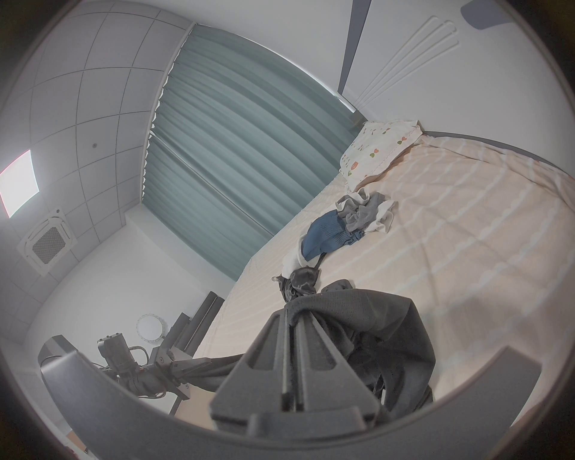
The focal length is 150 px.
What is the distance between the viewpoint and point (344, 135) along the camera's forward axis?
134.9 centimetres

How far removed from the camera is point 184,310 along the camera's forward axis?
2363 millimetres

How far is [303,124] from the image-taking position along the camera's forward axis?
1.37 m

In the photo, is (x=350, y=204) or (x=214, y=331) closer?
(x=350, y=204)

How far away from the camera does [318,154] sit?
4.898ft

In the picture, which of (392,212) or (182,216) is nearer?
(392,212)

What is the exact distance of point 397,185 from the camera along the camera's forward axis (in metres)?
0.44

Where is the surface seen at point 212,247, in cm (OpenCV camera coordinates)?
(-137.7, 32.4, 271.3)

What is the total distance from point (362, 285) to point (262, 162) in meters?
1.67

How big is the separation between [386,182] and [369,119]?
0.72m

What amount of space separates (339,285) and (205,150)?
2.13m

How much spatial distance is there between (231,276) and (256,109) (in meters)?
2.92

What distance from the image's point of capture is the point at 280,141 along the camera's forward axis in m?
1.50

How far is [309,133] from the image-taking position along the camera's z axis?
140.2 cm

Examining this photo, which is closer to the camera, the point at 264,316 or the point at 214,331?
the point at 264,316

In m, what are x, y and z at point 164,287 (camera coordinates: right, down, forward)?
(-2.294, 1.078, 2.342)

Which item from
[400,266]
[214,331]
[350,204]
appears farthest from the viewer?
[214,331]

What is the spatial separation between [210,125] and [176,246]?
2388 millimetres

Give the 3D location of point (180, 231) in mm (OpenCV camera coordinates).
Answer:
(-2107, 19, 2708)

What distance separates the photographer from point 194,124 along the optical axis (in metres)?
1.54

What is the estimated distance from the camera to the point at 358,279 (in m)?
0.36

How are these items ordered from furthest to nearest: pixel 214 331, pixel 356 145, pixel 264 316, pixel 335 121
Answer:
pixel 335 121 → pixel 214 331 → pixel 356 145 → pixel 264 316

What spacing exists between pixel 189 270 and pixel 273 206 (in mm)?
2166
